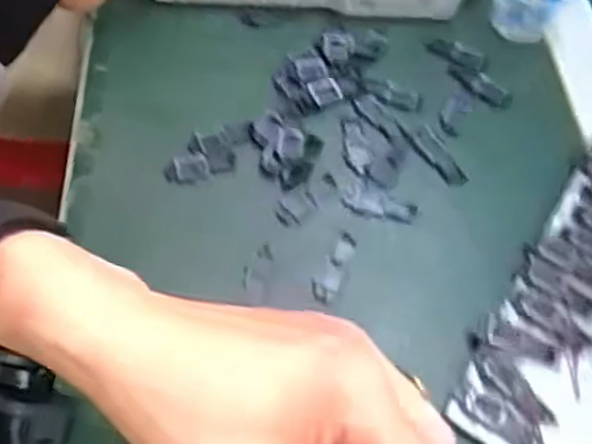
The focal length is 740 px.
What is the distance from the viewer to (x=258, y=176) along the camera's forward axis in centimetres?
41.7

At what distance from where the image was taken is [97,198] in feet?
1.31

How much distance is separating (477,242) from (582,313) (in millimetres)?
58

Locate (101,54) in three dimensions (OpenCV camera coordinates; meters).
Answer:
(-0.123, -0.105, 0.448)

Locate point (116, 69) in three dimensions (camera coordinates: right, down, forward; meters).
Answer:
(-0.112, -0.096, 0.447)

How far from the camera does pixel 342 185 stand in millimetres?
418

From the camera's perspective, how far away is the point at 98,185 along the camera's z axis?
15.86 inches

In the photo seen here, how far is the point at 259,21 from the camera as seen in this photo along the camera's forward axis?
0.48 metres

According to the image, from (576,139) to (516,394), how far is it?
16.6 cm

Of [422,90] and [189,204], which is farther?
[422,90]

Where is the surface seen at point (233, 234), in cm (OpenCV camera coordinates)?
(-3.4, 0.6, 39.9)

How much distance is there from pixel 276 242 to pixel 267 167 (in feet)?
0.15

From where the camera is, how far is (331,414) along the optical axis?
0.24 m

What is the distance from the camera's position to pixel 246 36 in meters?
0.47

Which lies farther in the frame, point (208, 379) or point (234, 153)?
point (234, 153)

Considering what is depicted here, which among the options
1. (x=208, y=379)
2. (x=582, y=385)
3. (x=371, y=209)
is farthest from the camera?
(x=371, y=209)

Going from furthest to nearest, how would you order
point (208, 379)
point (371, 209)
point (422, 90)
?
1. point (422, 90)
2. point (371, 209)
3. point (208, 379)

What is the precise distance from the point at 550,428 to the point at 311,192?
0.16 m

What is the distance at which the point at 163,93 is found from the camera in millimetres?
443

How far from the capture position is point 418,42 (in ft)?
1.59

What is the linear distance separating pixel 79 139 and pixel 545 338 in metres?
0.27

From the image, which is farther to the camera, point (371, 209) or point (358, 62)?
point (358, 62)

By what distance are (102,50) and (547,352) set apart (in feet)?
0.99
